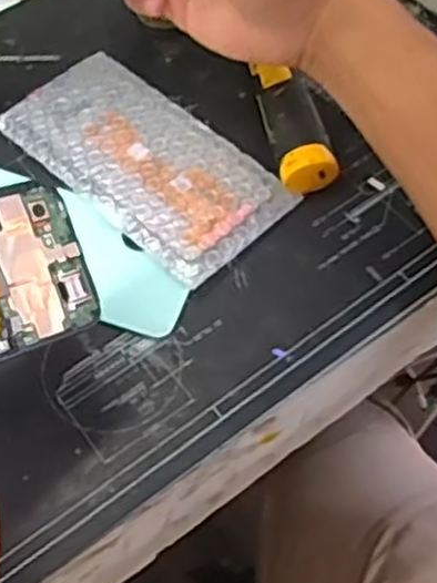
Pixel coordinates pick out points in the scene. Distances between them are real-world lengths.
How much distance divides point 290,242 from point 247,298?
4.4 cm

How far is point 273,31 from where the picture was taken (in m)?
0.407

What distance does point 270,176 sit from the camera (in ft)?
1.543

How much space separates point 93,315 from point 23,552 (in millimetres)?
115

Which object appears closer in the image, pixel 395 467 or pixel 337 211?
pixel 337 211

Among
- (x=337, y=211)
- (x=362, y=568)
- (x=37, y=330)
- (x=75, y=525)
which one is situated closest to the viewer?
(x=37, y=330)

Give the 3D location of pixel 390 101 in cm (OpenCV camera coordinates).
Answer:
(8.3, -9.3, 39.5)

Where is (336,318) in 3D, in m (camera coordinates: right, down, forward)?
(0.062, 0.014, 0.432)

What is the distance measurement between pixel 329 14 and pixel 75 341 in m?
0.209

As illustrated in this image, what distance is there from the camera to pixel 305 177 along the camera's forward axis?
453 millimetres

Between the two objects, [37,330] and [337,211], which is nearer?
[37,330]

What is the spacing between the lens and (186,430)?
0.399 meters

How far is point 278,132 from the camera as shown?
465 mm

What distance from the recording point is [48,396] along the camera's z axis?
15.78 inches

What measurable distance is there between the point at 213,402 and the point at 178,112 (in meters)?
0.188

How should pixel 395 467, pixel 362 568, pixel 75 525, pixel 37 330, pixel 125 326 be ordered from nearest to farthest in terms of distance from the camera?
1. pixel 37 330
2. pixel 75 525
3. pixel 125 326
4. pixel 362 568
5. pixel 395 467

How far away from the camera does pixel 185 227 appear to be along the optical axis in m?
0.443

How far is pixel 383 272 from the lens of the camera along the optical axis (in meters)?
0.446

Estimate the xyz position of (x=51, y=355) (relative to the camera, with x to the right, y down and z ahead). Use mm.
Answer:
(-88, 34, 412)

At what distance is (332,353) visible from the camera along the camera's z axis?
16.78 inches

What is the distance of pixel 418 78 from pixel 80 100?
0.678 feet

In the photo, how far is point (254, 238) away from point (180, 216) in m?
0.043

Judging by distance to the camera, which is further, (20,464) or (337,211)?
(337,211)
